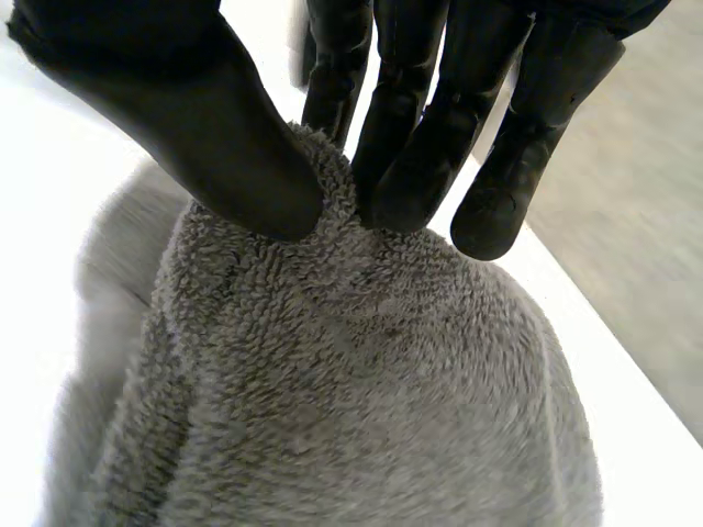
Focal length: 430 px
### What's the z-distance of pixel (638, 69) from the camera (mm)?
Close to 681 millimeters.

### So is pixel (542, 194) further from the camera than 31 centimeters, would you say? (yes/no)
yes

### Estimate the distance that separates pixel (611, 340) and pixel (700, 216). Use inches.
My estimate is 8 inches.

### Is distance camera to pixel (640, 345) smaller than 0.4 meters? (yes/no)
no

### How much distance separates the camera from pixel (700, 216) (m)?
It's 0.59 meters away.

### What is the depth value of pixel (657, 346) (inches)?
About 24 inches.

